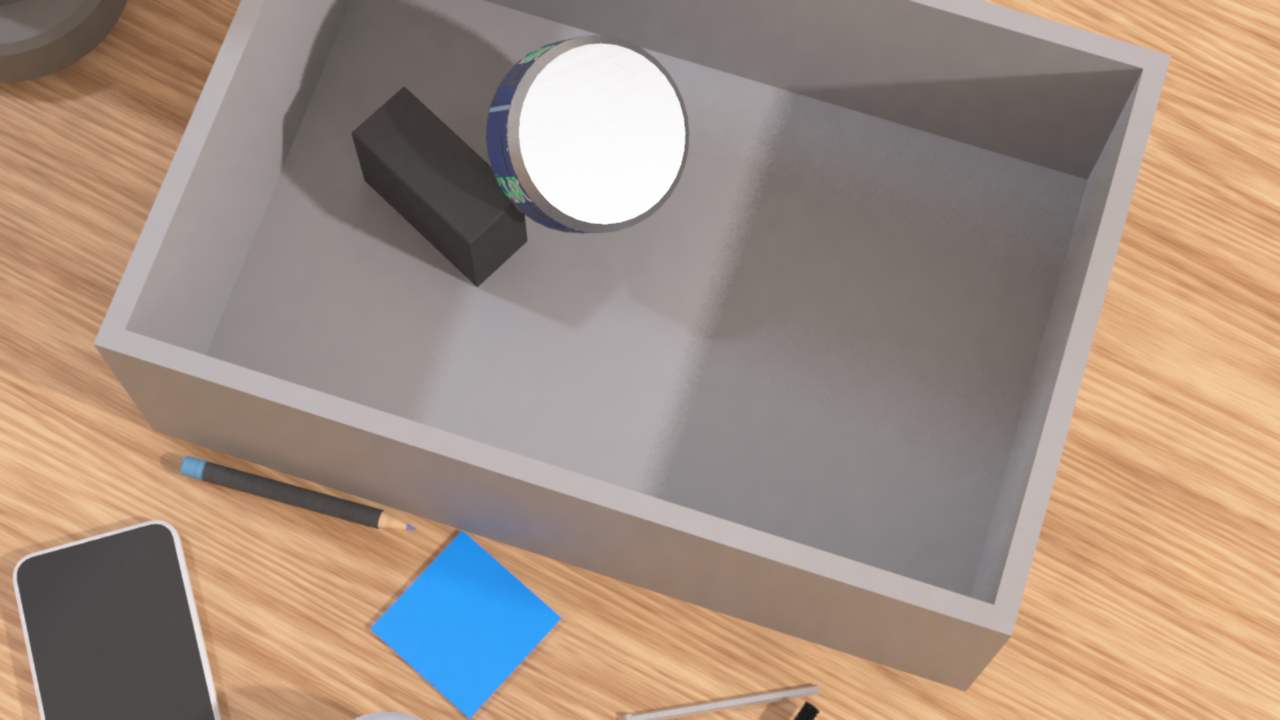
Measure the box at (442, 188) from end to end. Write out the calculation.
True size: about 9.0 cm
Edge pixels: (368, 118), (512, 254)
Size in the image = sqrt((512 - 368)^2 + (254 - 118)^2) = 198 px
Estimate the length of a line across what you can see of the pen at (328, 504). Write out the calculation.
True size: about 10.8 cm
Edge pixels: (181, 464), (414, 528)
Size in the image = sqrt((414 - 181)^2 + (528 - 464)^2) = 242 px
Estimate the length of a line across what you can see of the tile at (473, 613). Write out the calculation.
True size: about 5.9 cm
Edge pixels: (420, 673), (511, 573)
Size in the image = sqrt((511 - 420)^2 + (673 - 573)^2) = 135 px
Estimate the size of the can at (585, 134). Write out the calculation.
True size: about 8.8 cm
Edge pixels: (486, 134), (688, 134)
Size in the image = 688 - 486 = 202 px
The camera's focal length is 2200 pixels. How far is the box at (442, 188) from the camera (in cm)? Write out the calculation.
Depth = focal length * true size / size in the image = 2200 * 9.0 / 198 = 100.0 cm
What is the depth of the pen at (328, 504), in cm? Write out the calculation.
Depth = focal length * true size / size in the image = 2200 * 10.8 / 242 = 98.2 cm
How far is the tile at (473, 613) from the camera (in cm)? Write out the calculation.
Depth = focal length * true size / size in the image = 2200 * 5.9 / 135 = 96.1 cm
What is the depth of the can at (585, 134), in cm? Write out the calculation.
Depth = focal length * true size / size in the image = 2200 * 8.8 / 202 = 95.8 cm
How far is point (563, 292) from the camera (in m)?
1.013
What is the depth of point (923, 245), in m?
1.022
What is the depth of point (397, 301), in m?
1.011
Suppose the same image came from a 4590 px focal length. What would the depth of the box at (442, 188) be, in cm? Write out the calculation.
Depth = focal length * true size / size in the image = 4590 * 9.0 / 198 = 208.6 cm
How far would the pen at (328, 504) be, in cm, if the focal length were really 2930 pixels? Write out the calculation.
Depth = focal length * true size / size in the image = 2930 * 10.8 / 242 = 130.8 cm
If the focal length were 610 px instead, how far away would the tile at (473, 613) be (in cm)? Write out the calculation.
Depth = focal length * true size / size in the image = 610 * 5.9 / 135 = 26.7 cm
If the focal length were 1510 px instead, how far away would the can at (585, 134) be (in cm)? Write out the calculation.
Depth = focal length * true size / size in the image = 1510 * 8.8 / 202 = 65.8 cm
